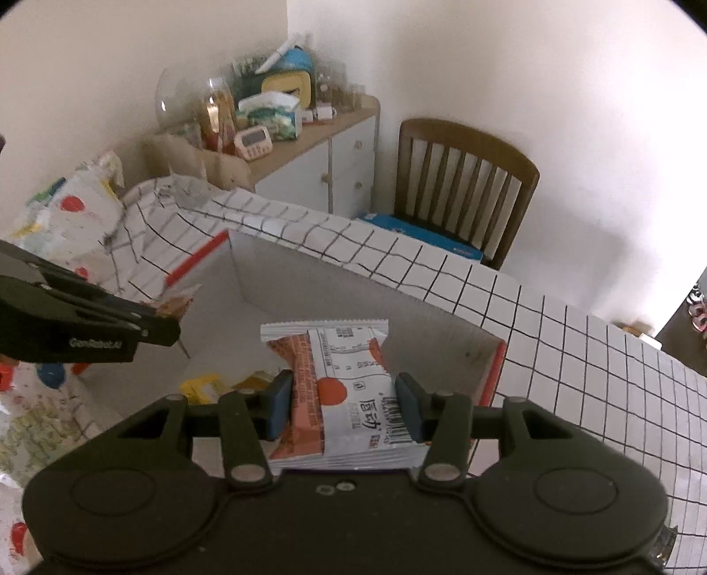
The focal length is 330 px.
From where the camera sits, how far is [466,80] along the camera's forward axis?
0.726 meters

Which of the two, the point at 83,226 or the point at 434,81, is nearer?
the point at 83,226

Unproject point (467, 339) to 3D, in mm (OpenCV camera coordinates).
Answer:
(91, 29, 236)

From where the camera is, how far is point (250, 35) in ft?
2.302

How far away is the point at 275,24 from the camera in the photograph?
0.753 metres

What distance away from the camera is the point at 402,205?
1.072m

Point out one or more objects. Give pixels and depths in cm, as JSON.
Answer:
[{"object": "box", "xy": [440, 351], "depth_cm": 25.9}]

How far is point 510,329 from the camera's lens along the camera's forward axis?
355 millimetres

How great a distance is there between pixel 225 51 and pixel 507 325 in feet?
3.082

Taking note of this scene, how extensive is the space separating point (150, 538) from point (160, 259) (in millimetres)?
473

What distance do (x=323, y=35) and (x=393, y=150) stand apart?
18.15 inches

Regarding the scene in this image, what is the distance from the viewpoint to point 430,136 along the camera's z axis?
863 millimetres

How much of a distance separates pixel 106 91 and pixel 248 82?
356mm

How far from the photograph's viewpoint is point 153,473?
50 millimetres

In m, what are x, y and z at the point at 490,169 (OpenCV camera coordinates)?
(0.413, -0.379, 0.827)

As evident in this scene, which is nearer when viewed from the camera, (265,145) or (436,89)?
(265,145)

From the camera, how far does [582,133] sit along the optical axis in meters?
0.647

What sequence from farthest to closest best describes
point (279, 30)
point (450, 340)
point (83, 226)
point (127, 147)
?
1. point (279, 30)
2. point (127, 147)
3. point (83, 226)
4. point (450, 340)
